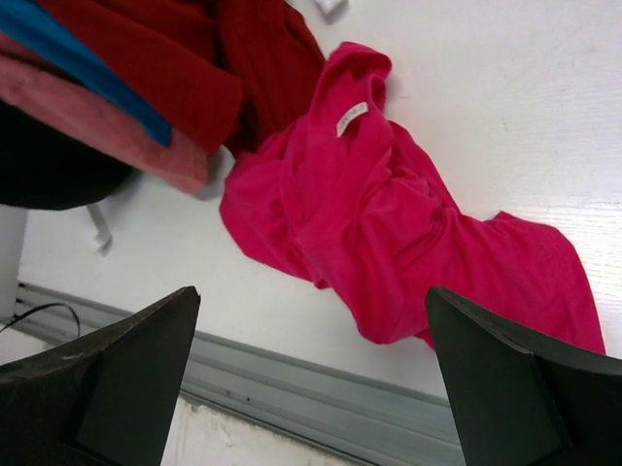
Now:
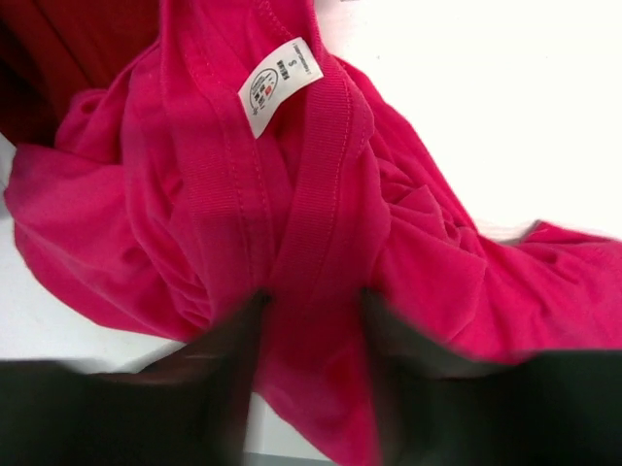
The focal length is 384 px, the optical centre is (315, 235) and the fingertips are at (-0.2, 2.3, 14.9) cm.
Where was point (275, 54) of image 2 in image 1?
[353, 108]
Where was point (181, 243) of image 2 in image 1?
[298, 185]
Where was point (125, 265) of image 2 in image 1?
[270, 209]
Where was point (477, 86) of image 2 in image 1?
[467, 138]
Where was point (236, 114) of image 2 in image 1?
[333, 131]
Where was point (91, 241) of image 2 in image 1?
[260, 197]
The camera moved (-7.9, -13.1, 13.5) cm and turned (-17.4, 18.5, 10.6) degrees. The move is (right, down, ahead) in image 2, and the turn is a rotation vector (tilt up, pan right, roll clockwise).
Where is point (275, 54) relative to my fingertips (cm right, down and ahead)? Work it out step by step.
Same point in image 1: (353, 108)
Lens distortion: small
Corrected for the turn = (353, 108) rotated by (17.4, -18.5, -10.6) degrees = (181, -42)
Parallax in y = -42 − 54 = -96 px
Pixels from centre = -42 − 235 = -277 px
Depth = (focal length × move down − pixels from centre × move ahead) / parallax = (384 × (-13.1) − (-277) × 13.5) / (-96) = (-5030.4 − (-3739.5)) / (-96) = -1290.9 / (-96) = 13.4 cm
Right of the camera = (x − centre x) × depth / focal length = (275 − 315) × 13.4 / 384 = -1.4 cm
Down from the camera = (y − centre y) × depth / focal length = (54 − 235) × 13.4 / 384 = -6.3 cm
Offset = (right, down, depth) − fingertips = (-1.4, -6.3, 13.4) − (-0.2, 2.3, 14.9) = (-1.2, -8.6, -1.5) cm
If I closed now, would that point be between the fingertips? no
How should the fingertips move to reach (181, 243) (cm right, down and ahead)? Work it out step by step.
Same point in image 1: (298, 185)
Lens distortion: small
Corrected for the turn = (298, 185) rotated by (17.4, -18.5, -10.6) degrees = (136, 65)
Parallax in y = 65 − 243 = -178 px
Pixels from centre = 65 − 235 = -170 px
Depth = (focal length × move down − pixels from centre × move ahead) / parallax = (384 × (-13.1) − (-170) × 13.5) / (-178) = (-5030.4 − (-2295)) / (-178) = -2735.4 / (-178) = 15.4 cm
Right of the camera = (x − centre x) × depth / focal length = (181 − 315) × 15.4 / 384 = -5.4 cm
Down from the camera = (y − centre y) × depth / focal length = (243 − 235) × 15.4 / 384 = 0.3 cm
Offset = (right, down, depth) − fingertips = (-5.4, 0.3, 15.4) − (-0.2, 2.3, 14.9) = (-5.2, -2.0, 0.5) cm
If I closed now, would that point be between the fingertips? no
